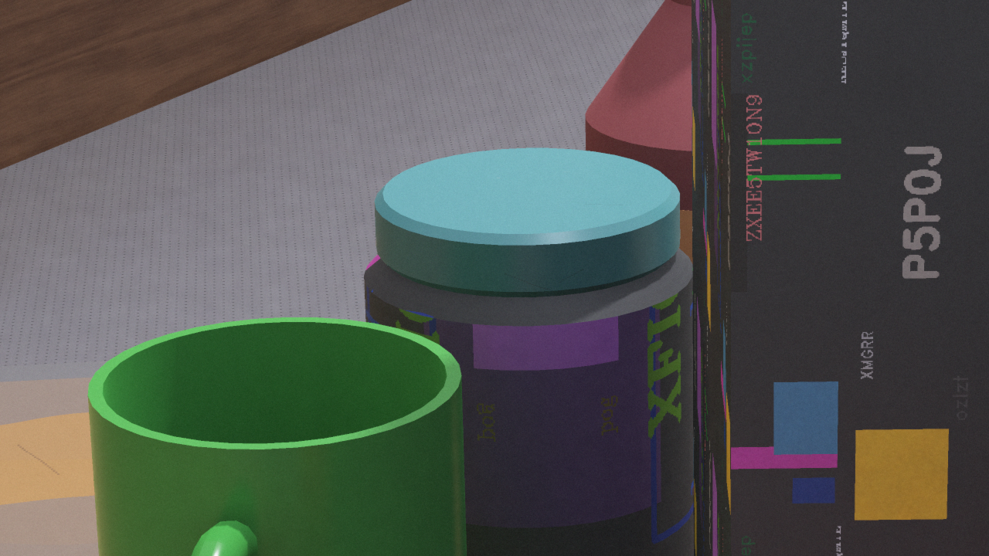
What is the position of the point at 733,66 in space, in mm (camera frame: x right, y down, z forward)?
(37, -33, 504)

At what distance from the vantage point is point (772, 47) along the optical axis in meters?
0.50

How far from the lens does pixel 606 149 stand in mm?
820

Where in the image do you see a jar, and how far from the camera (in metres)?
(552, 342), 0.722 metres

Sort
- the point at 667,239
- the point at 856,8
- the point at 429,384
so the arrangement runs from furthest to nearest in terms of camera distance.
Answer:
the point at 667,239 > the point at 429,384 > the point at 856,8

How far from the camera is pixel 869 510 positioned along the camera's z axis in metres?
0.53

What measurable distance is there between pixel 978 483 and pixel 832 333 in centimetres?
3.6

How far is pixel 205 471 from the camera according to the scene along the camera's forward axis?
0.63 meters

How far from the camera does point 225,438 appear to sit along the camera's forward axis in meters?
0.71

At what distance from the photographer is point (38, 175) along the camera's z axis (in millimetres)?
4147

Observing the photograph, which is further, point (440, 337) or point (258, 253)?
point (258, 253)

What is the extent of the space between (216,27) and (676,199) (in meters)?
3.84

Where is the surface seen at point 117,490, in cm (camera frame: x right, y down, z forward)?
(-7.6, 4.3, 65.0)

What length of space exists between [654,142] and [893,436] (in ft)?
0.95

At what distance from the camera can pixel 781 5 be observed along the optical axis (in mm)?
501

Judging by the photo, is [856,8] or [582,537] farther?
[582,537]

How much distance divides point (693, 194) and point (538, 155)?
0.07 m

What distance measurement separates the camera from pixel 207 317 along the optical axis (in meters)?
3.61
